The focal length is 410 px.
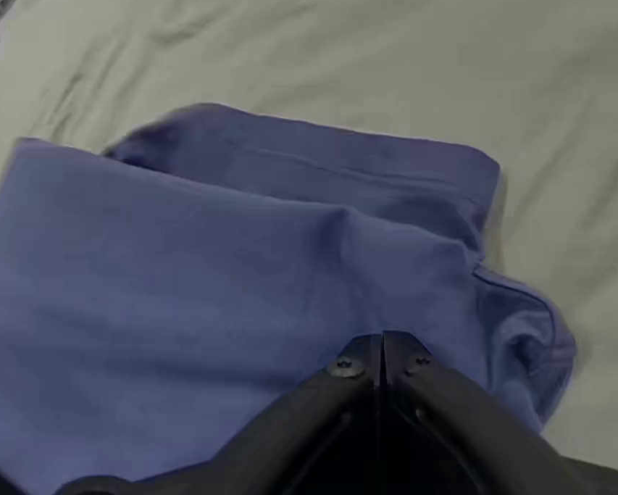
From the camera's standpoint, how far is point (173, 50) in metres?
0.253

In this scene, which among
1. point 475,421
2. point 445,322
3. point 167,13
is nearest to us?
point 475,421

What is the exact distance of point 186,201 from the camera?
0.529ft

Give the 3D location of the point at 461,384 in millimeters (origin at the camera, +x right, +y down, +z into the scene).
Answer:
(31, 30, 81)

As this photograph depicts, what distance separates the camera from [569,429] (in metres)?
0.097

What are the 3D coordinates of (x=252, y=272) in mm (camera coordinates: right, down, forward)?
(-20, 9, 148)

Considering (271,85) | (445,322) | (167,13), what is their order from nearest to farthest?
(445,322)
(271,85)
(167,13)

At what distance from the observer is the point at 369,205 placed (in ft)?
0.468

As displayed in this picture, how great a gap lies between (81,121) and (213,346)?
0.746 ft

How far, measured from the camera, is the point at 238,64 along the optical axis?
0.213m

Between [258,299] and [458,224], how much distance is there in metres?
0.073

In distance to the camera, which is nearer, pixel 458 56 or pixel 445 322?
pixel 445 322

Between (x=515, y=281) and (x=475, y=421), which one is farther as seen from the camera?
(x=515, y=281)

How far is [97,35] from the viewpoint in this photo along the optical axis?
34.0cm

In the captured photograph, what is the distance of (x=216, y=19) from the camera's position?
0.245 meters

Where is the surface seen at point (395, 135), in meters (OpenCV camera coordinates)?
(0.033, -0.043, 0.153)

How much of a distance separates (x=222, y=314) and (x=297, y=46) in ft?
0.458

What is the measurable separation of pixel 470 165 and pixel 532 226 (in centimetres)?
3.1

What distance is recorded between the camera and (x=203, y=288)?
0.152 meters

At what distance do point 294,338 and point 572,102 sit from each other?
0.430 ft

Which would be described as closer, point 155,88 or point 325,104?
point 325,104

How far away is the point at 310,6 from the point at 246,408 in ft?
0.669

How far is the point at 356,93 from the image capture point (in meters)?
0.169
